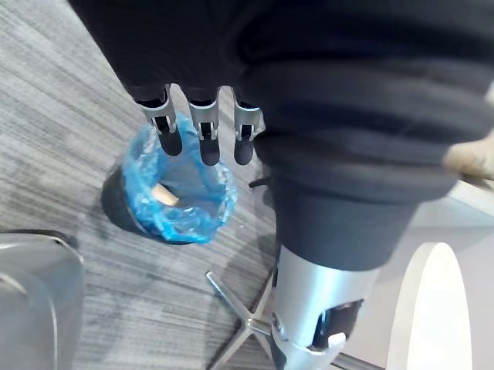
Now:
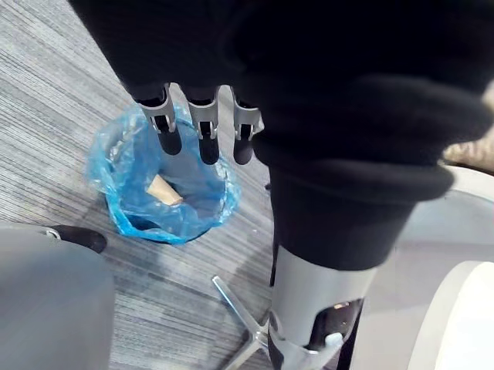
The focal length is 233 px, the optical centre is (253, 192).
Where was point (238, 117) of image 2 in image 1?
on the gripper
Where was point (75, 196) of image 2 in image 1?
[71, 203]
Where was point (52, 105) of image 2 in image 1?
[44, 111]
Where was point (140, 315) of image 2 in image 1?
[141, 315]
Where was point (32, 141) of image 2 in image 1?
[25, 149]
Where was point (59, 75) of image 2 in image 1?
[48, 81]
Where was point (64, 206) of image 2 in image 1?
[61, 213]
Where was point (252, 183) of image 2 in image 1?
[238, 182]
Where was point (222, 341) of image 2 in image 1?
[217, 332]
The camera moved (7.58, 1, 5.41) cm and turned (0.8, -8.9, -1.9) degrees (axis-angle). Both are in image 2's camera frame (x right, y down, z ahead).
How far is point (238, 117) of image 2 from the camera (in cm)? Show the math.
Same point in image 1: it moves with the camera, so can't triangulate
Depth ≈ 13.6 cm
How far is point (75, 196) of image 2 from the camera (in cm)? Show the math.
Same point in image 1: (71, 203)
Lens distortion: small
With the camera's turn undone = (71, 203) rotated by (-0.8, 8.9, 1.9) degrees = (123, 200)
Shift in x = 123 - 75 = 48 px
Pixels from centre = 123 - 253 = -130 px
Depth = (focal length * move right - pixels from centre * move ahead) / shift = (233 * 7.58 - (-130) * 5.41) / 48 = (1766.14 - (-703.3)) / 48 = 2469.44 / 48 = 51.4 cm
